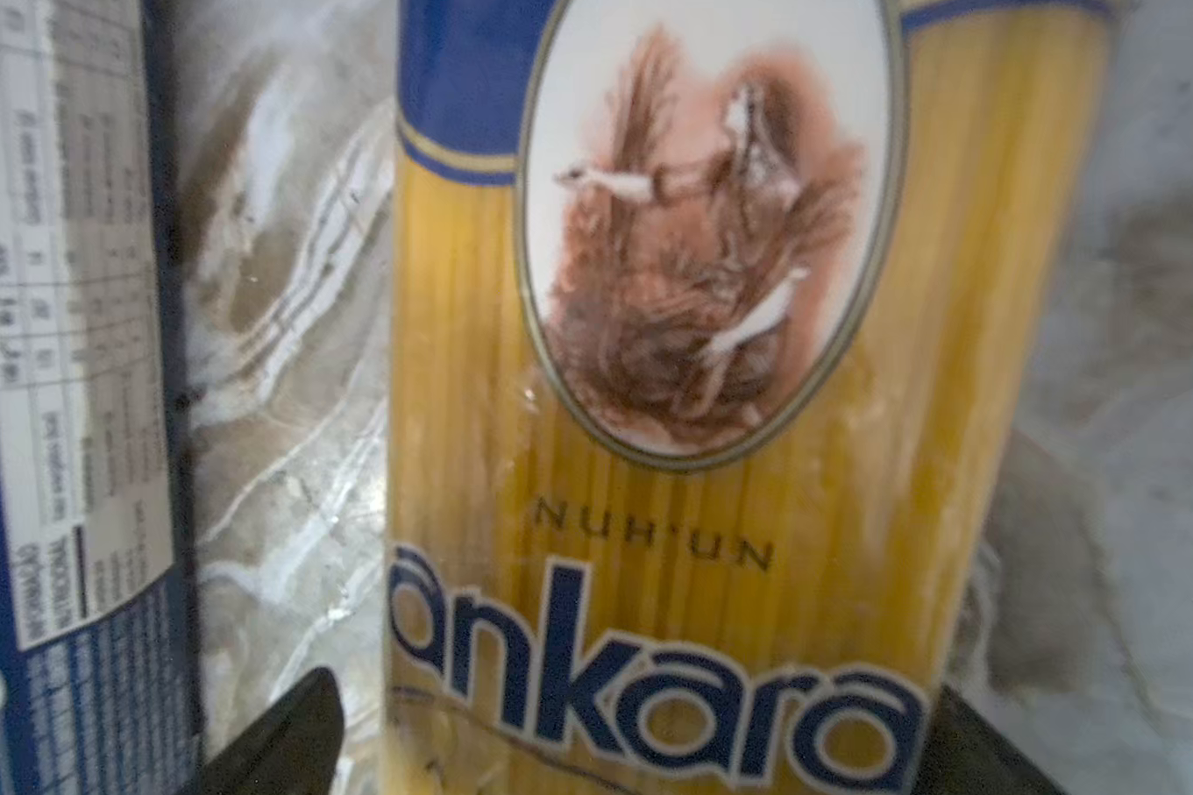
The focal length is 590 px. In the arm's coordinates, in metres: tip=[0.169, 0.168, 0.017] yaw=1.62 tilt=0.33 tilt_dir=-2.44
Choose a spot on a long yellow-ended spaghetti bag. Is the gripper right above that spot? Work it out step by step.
Long yellow-ended spaghetti bag: at (755, 64)
Where the gripper would land: (619, 698)
Gap right in the picture ≈ 0.016 m
Gap up in the picture ≈ 0.083 m
Picture right, in the arm's axes = (cos(yaw), sin(yaw)) = (cos(1.62), sin(1.62)) = (-0.049, 0.999)
Picture up, in the arm's axes = (-sin(yaw), cos(yaw)) = (-0.999, -0.049)
Move = gap right · picture right + gap up · picture up = 0.016 · (-0.049, 0.999) + 0.083 · (-0.999, -0.049) = (-0.084, 0.012) m
Goal = tip + move = (0.169, 0.168) + (-0.084, 0.012) = (0.085, 0.180) m
Distance to move = √((-0.084)² + 0.012²) = 0.085 m
Lined up (within 0.02 m)? 0.085 ≥ 0.02, so no
